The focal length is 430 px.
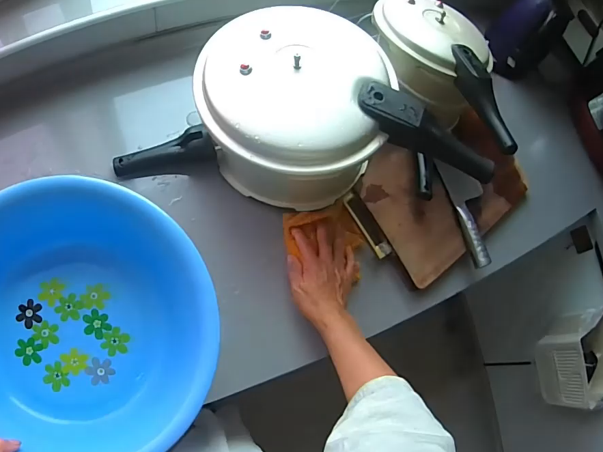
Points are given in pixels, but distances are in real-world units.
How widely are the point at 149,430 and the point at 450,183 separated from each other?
0.60m

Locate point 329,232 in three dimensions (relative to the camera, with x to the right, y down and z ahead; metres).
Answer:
(0.042, 0.010, 0.635)

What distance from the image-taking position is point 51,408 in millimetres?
410

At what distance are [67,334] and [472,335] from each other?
1361mm

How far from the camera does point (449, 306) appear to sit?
1371 millimetres

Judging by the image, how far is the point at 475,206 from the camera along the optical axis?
2.403ft

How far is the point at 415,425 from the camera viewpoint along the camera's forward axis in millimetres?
401

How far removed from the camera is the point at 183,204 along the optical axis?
0.62 meters

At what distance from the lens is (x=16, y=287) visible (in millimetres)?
439

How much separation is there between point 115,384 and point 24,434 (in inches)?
5.34

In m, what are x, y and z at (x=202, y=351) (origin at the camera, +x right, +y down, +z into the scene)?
(-0.101, 0.132, 0.422)

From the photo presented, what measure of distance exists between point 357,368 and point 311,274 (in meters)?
0.15

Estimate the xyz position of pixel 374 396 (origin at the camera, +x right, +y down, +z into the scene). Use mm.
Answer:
(91, 185, 447)

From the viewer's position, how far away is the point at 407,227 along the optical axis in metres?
0.67

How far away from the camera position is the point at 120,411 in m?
0.43

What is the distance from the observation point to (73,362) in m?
0.45
